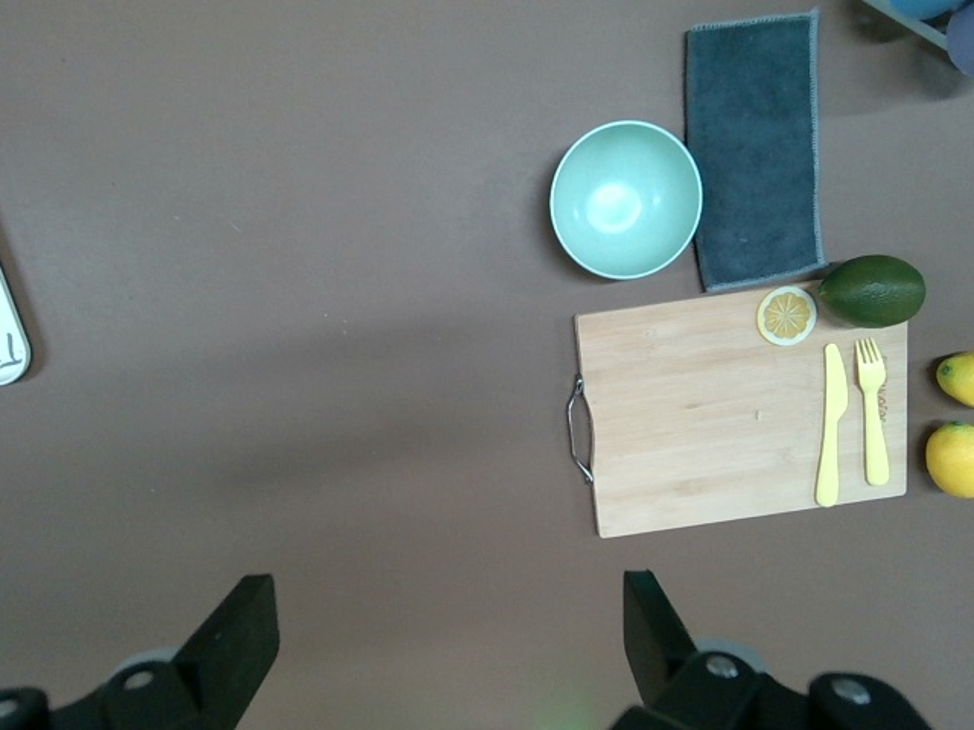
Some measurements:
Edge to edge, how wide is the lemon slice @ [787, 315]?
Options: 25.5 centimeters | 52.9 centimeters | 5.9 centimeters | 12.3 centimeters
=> 5.9 centimeters
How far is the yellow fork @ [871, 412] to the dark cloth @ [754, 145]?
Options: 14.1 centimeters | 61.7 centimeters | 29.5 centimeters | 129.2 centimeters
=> 29.5 centimeters
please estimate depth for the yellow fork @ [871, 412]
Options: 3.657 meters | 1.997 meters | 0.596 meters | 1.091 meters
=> 0.596 meters
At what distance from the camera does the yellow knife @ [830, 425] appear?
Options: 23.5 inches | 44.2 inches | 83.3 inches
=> 23.5 inches
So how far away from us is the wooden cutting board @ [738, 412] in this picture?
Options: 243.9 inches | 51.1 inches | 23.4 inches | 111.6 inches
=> 23.4 inches
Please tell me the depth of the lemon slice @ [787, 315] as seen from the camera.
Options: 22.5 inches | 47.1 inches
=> 22.5 inches
